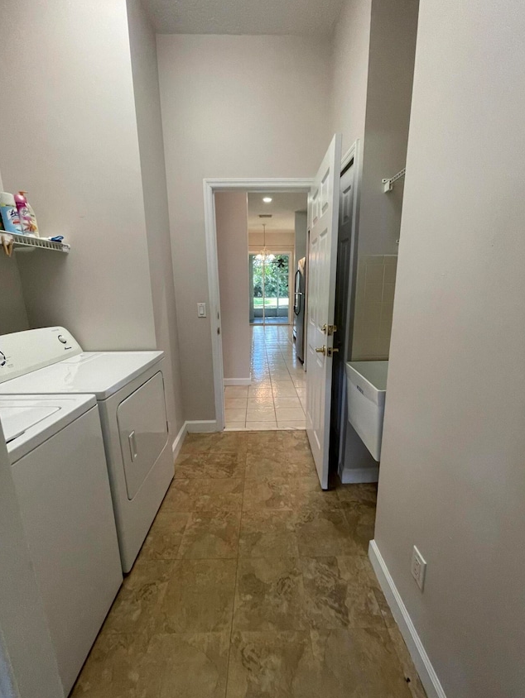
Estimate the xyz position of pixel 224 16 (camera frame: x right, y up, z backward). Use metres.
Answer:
(-0.25, 2.17, -1.79)

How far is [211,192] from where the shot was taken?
7.08 feet

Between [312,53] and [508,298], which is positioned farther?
[312,53]

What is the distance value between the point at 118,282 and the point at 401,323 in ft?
5.34

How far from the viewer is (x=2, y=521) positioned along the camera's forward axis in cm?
49

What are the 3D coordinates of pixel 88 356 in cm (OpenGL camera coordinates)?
(-107, -4, -170)

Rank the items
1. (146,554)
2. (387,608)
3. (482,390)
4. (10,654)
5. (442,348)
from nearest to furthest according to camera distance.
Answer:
(10,654), (482,390), (442,348), (387,608), (146,554)

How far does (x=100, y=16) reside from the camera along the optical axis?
1.45 metres

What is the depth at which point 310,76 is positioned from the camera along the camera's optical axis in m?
2.01

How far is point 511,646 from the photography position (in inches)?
23.8

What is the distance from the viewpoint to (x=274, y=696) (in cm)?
91

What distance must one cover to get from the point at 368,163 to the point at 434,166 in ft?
2.57

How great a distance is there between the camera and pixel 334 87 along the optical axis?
1.92m

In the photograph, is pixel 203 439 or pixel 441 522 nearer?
pixel 441 522

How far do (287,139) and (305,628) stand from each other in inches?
113

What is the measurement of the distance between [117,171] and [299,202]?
148 inches

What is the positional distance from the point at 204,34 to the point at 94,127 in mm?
1147

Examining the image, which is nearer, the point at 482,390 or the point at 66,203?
the point at 482,390

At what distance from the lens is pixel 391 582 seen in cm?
115

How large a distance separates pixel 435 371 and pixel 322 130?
215 cm

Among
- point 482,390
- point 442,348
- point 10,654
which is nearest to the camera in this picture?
point 10,654

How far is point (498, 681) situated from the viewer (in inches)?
25.2

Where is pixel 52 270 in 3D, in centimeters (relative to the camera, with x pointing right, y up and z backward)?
(-131, 49, -171)
